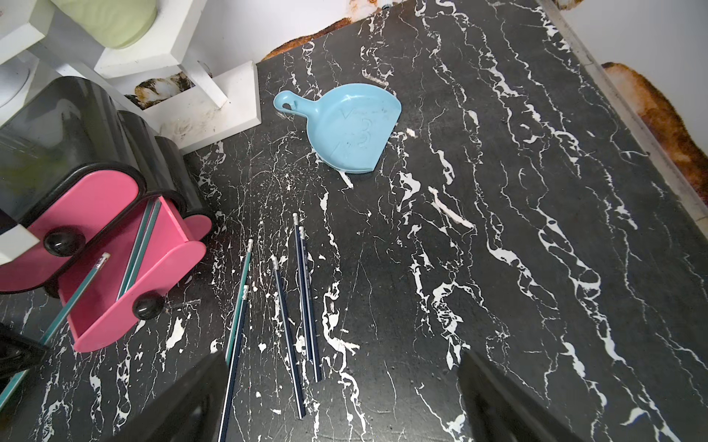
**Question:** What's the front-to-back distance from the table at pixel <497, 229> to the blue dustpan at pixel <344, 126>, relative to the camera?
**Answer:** ~10.5cm

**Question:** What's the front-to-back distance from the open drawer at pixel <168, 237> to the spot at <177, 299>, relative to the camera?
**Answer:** ~6.4cm

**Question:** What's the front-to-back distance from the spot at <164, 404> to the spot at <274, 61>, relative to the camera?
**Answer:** ~44.4cm

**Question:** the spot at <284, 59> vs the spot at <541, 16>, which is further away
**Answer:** the spot at <284, 59>

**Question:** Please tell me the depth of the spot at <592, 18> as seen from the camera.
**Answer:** ~37.1cm

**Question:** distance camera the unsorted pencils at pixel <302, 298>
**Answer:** ~32.6cm

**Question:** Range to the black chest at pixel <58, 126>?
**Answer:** ~27.8cm

